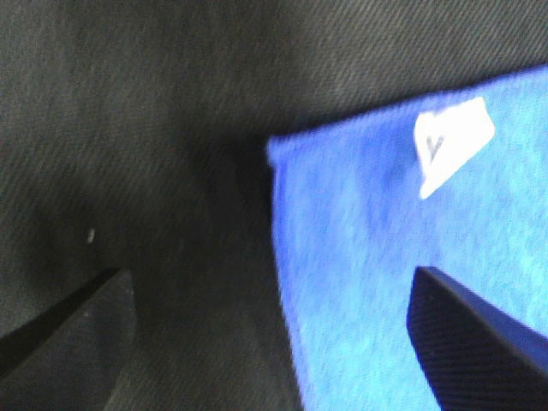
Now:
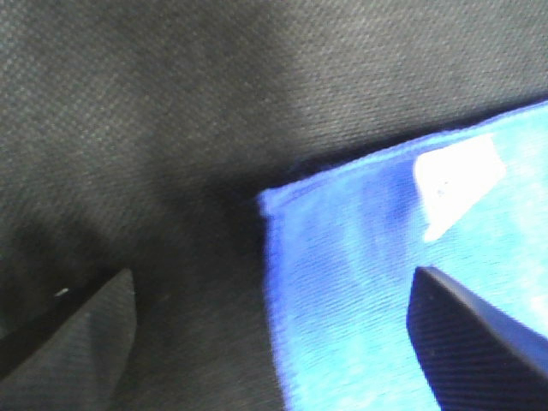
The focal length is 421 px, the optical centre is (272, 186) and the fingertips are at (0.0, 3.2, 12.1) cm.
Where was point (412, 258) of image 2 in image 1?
[406, 214]
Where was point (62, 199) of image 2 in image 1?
[91, 150]
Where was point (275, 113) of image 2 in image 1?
[284, 74]
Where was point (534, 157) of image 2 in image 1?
[527, 123]
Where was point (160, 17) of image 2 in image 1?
out of view
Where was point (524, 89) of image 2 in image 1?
[519, 57]
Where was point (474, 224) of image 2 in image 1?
[467, 185]
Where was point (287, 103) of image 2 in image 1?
[295, 65]
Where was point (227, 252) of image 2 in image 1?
[237, 202]
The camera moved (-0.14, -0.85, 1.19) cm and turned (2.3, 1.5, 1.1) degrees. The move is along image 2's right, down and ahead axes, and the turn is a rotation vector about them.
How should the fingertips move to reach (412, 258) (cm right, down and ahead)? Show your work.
Match in image 1: (406, 214)
Lens distortion: small
Corrected for the turn = (406, 214) rotated by (-2.3, -1.5, -1.1) degrees = (395, 228)
Disparity in y = 228 - 258 = -30 px
Pixels from centre = 228 - 186 = 42 px
Depth = (focal length * move down - pixels from centre * move ahead) / disparity = (421 * (-0.85) - 42 * 1.19) / (-30) = (-357.85 - 49.98) / (-30) = -407.83 / (-30) = 13.6 cm
Right of the camera = (x - centre x) * depth / focal length = (412 - 272) * 13.6 / 421 = 4.5 cm
Down from the camera = (y - centre y) * depth / focal length = (258 - 186) * 13.6 / 421 = 2.3 cm
Offset = (right, down, depth) - fingertips = (4.5, 2.3, 13.6) - (0.0, 3.2, 12.1) = (4.5, -0.9, 1.5) cm
Is that point where the fingertips would close? no
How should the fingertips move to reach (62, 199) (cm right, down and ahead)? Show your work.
Match in image 1: (91, 150)
Lens distortion: small
Corrected for the turn = (91, 150) rotated by (-2.3, -1.5, -1.1) degrees = (78, 170)
Disparity in y = 170 - 199 = -29 px
Pixels from centre = 170 - 186 = -16 px
Depth = (focal length * move down - pixels from centre * move ahead) / disparity = (421 * (-0.85) - (-16) * 1.19) / (-29) = (-357.85 - (-19.04)) / (-29) = -338.81 / (-29) = 11.7 cm
Right of the camera = (x - centre x) * depth / focal length = (62 - 272) * 11.7 / 421 = -5.8 cm
Down from the camera = (y - centre y) * depth / focal length = (199 - 186) * 11.7 / 421 = 0.4 cm
Offset = (right, down, depth) - fingertips = (-5.8, 0.4, 11.7) - (0.0, 3.2, 12.1) = (-5.8, -2.8, -0.4) cm
Is that point where the fingertips would close? no
